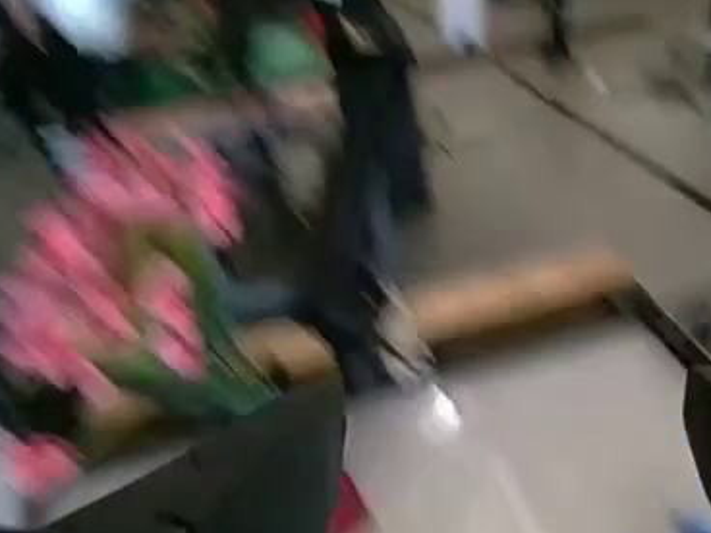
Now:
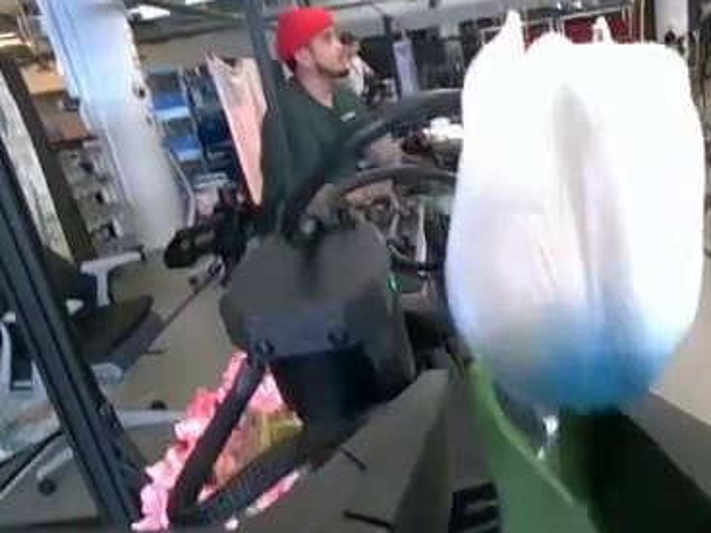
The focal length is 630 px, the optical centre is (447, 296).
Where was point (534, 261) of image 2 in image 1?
moved
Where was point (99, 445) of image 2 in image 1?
out of view
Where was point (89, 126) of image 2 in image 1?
out of view
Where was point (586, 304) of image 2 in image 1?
moved
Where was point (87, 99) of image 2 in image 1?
out of view
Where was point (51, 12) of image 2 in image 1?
out of view
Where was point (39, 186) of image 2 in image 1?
out of view
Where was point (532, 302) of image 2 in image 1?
out of view
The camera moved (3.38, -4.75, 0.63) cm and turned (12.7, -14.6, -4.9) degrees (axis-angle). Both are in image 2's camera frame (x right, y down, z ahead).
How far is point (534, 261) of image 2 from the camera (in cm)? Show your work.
In image 1: it moved, so can't triangulate
Depth by eye ≈ 7.8 cm
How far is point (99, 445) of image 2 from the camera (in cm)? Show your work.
In image 1: out of view, so can't triangulate
Depth by eye ≈ 62.6 cm
